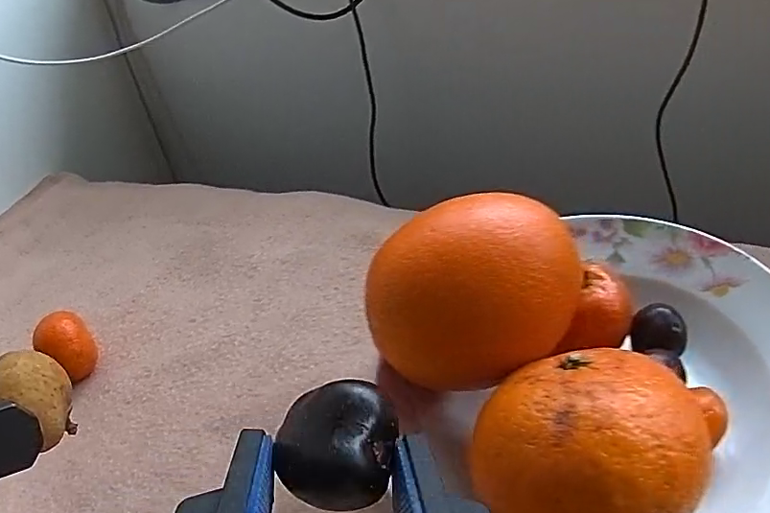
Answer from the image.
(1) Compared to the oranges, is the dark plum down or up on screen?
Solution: down
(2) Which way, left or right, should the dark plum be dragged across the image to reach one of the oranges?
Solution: right
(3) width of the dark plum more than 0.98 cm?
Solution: yes
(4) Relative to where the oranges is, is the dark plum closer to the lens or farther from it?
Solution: closer
